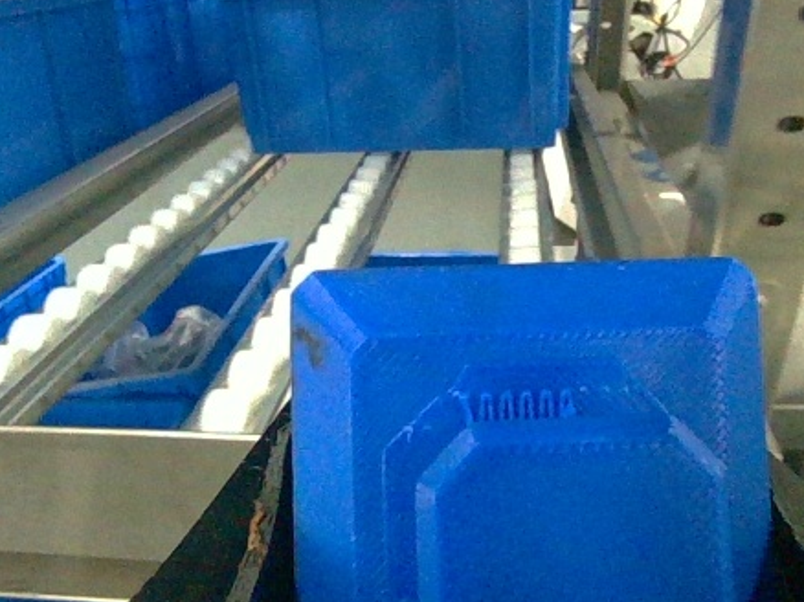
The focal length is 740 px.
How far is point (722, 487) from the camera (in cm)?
6.6
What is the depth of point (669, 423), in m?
0.065
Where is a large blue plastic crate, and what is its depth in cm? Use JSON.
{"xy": [529, 456], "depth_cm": 6.3}
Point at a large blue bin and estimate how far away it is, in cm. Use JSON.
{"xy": [21, 107], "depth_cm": 64.2}
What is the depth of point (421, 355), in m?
0.065
